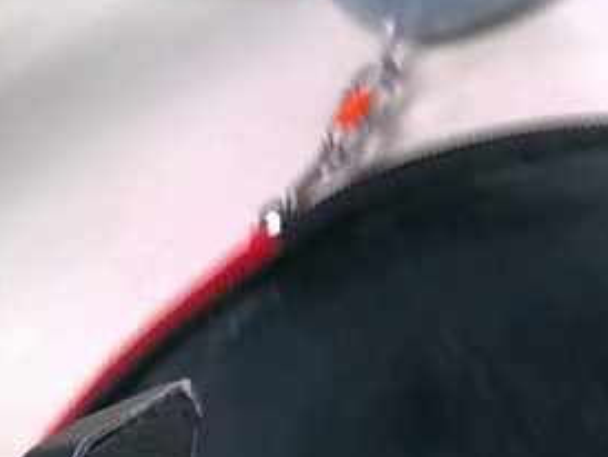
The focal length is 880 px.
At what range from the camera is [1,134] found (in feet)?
0.781

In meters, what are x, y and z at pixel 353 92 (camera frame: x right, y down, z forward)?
(0.012, -0.031, 0.205)

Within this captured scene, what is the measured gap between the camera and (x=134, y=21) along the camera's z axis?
0.788 ft

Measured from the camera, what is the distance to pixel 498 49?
20.3 cm

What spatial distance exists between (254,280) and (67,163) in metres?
0.109

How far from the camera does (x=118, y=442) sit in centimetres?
7.8

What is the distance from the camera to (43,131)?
0.233 metres

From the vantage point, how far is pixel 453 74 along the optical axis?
20.1cm

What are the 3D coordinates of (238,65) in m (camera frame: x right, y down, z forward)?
(-0.015, -0.039, 0.219)

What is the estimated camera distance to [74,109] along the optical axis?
23.2 cm

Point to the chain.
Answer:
[349, 129]

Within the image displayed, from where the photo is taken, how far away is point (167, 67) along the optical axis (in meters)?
0.227
